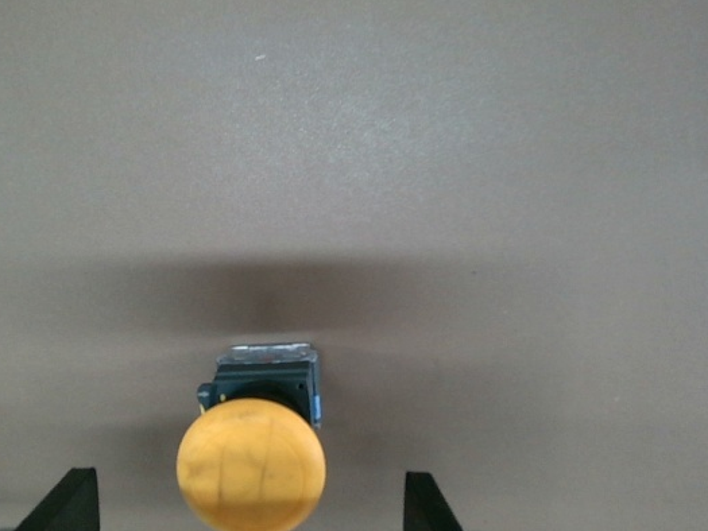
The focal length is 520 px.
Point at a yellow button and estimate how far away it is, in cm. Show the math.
Position in the image: (250, 461)
Edge pixels: (177, 469), (324, 469)
Apparent span = 324 − 177 = 147 px
True span ≈ 3.9 cm
Distance from the camera = focal length × true span ÷ apparent span = 520 × 3.9 ÷ 147 = 13.8 cm
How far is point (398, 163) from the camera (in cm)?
19.5
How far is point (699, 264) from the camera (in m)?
0.20
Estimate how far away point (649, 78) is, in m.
0.19
